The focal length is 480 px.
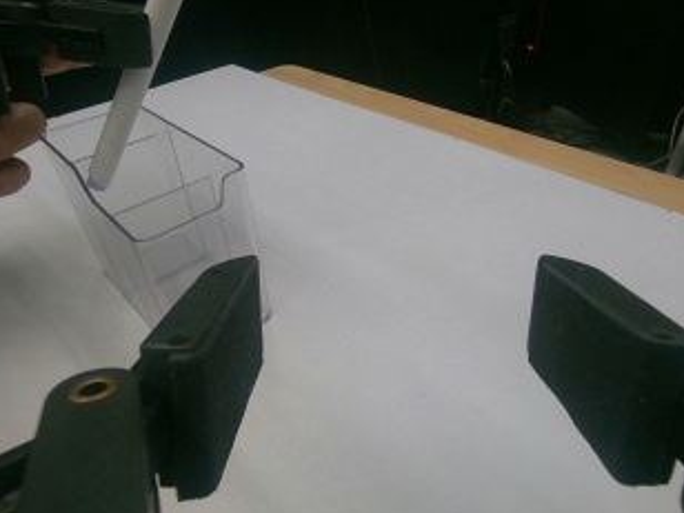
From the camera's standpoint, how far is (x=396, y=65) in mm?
1668

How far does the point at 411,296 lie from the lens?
30.7cm

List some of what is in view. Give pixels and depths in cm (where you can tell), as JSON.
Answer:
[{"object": "container", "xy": [176, 227]}, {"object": "pen", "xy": [125, 103], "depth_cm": 22.2}]

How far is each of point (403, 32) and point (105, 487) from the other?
68.82 inches

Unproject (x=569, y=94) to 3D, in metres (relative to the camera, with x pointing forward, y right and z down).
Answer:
(1.998, 0.949, -0.676)

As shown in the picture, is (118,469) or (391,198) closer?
(118,469)

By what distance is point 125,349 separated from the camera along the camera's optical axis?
0.919 feet

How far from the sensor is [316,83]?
69.8 centimetres

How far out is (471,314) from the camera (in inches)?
11.46

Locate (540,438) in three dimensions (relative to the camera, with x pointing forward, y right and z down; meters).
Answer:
(0.224, 0.093, 0.085)

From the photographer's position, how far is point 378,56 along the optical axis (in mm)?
1644

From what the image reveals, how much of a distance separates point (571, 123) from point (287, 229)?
2.123m

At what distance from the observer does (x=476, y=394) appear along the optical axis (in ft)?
0.803

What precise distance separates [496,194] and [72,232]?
34.3cm

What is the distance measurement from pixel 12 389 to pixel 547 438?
0.277 meters

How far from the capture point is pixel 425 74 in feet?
5.531

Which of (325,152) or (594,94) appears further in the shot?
(594,94)
